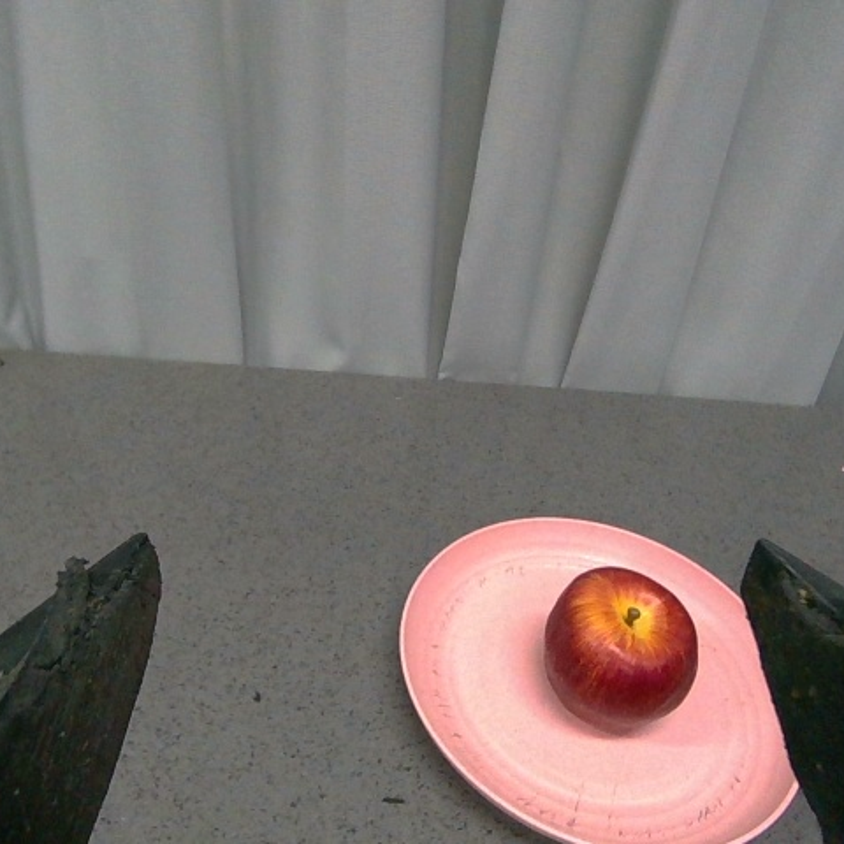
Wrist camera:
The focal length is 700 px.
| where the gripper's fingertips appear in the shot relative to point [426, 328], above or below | below |
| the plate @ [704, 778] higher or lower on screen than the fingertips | lower |
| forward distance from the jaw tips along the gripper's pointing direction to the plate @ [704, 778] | 14.8 cm |
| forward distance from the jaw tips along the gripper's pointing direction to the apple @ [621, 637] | 18.0 cm |
